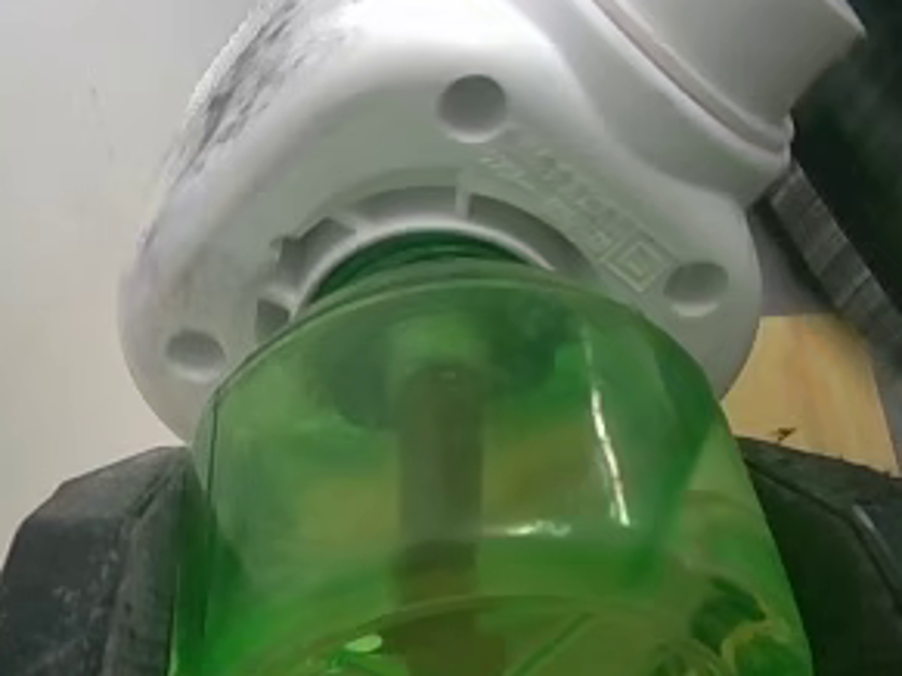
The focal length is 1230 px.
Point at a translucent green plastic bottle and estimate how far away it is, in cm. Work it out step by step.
Location: (491, 640)
Edges: (191, 538), (792, 605)
Size in the image = sqrt((792 - 191)^2 + (605 - 538)^2) = 605 px
Physical size: about 4.0 cm
Depth = focal length * physical size / size in the image = 1230 * 4.0 / 605 = 8.1 cm
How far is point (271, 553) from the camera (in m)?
0.080
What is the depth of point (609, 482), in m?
0.076
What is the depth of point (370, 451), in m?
0.082
